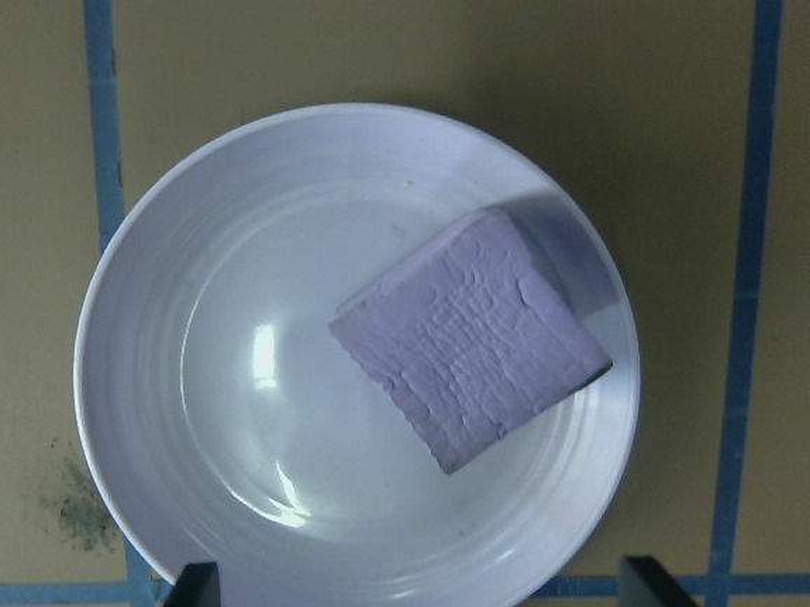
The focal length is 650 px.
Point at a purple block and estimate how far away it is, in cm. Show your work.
Location: (469, 341)
Endpoints: (408, 257), (524, 420)
Apparent span = sqrt((524 - 408)**2 + (420 - 257)**2) = 200 px
Real span ~ 5.9 cm
Depth = focal length * real span / apparent span = 650 * 5.9 / 200 = 19.2 cm
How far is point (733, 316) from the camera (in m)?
0.249
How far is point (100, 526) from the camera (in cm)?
26.3
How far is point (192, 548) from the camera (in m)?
0.245
